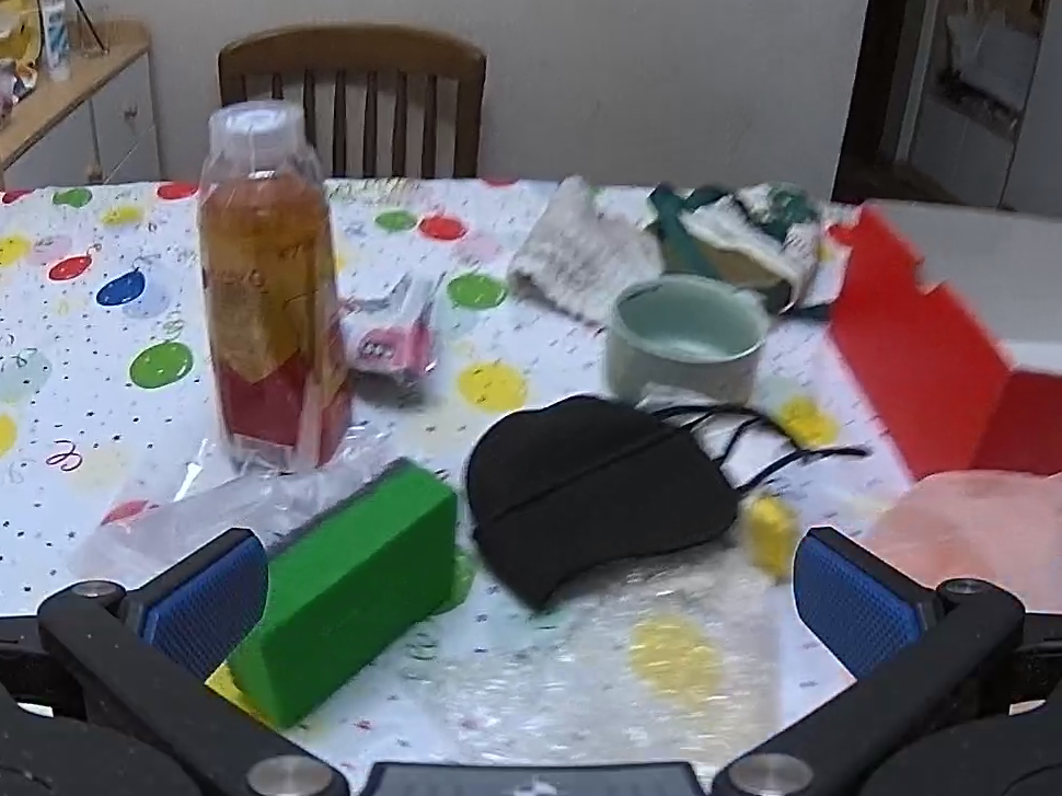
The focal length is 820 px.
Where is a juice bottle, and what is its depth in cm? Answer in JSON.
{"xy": [270, 312], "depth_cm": 36.5}
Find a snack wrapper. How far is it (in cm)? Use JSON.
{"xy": [393, 345], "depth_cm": 45.8}
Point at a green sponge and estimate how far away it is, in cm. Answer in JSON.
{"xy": [355, 596], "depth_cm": 29.0}
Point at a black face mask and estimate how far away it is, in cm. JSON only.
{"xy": [596, 491], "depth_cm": 37.5}
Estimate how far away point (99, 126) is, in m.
1.013
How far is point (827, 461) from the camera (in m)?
0.453
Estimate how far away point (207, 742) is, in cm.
6.3
